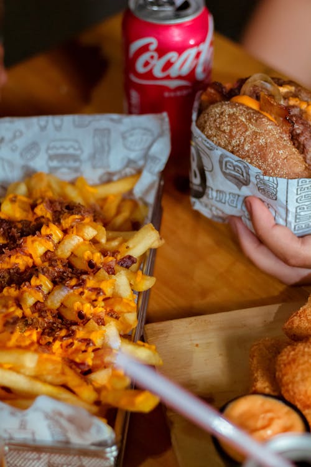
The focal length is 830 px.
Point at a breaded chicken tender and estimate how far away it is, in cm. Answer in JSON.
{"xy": [265, 365], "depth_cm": 59.3}
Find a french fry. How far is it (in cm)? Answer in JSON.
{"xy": [130, 399], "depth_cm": 54.5}
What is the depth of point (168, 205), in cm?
77.7
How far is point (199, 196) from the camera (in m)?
0.72
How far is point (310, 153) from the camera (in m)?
0.64
